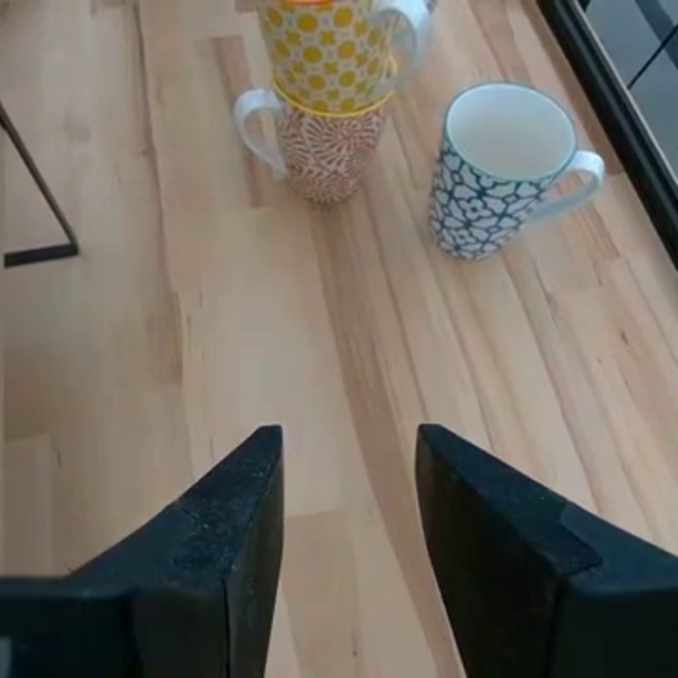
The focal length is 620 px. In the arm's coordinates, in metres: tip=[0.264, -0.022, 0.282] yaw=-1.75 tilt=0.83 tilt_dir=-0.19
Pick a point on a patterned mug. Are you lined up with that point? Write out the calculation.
Patterned mug: pixel (511, 151)
Going straight down, the gripper lands at: (315, 599)
Error right in the picture ≈ 0.132 m
Error up in the picture ≈ 0.271 m
Picture right, in the arm's axes = (cos(yaw), sin(yaw)) = (cos(-1.75), sin(-1.75)) = (-0.178, -0.984)
Picture up, in the arm's axes = (-sin(yaw), cos(yaw)) = (0.984, -0.178)
Move = error right · picture right + error up · picture up = 0.132 · (-0.178, -0.984) + 0.271 · (0.984, -0.178) = (0.243, -0.178) m
Target = tip + move = (0.264, -0.022) + (0.243, -0.178) = (0.507, -0.200) m
Length of the move = √(0.243² + (-0.178)²) = 0.301 m
Lined up (within 0.02 m)? 0.301 ≥ 0.02, so no
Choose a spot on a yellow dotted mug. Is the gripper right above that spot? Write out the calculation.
Yellow dotted mug: pixel (334, 38)
Going straight down, the gripper lands at: (315, 599)
Error right in the picture ≈ 0.009 m
Error up in the picture ≈ 0.283 m
Picture right, in the arm's axes = (cos(yaw), sin(yaw)) = (cos(-1.75), sin(-1.75)) = (-0.178, -0.984)
Picture up, in the arm's axes = (-sin(yaw), cos(yaw)) = (0.984, -0.178)
Move = error right · picture right + error up · picture up = 0.009 · (-0.178, -0.984) + 0.283 · (0.984, -0.178) = (0.277, -0.059) m
Target = tip + move = (0.264, -0.022) + (0.277, -0.059) = (0.541, -0.081) m
Length of the move = √(0.277² + (-0.059)²) = 0.283 m
Lined up (within 0.02 m)? 0.283 ≥ 0.02, so no
